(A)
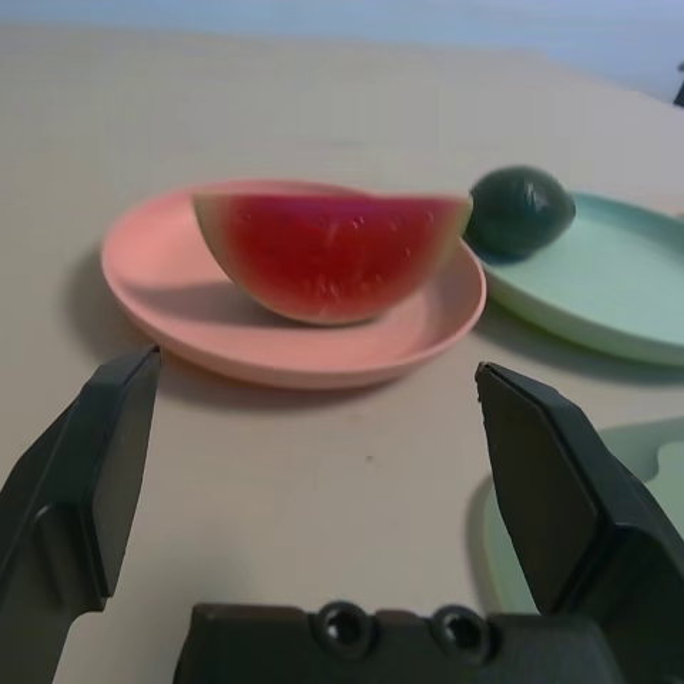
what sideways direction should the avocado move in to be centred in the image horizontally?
Left
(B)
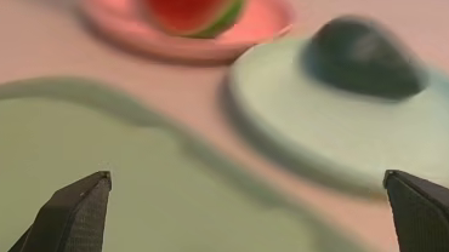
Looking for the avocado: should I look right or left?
Right
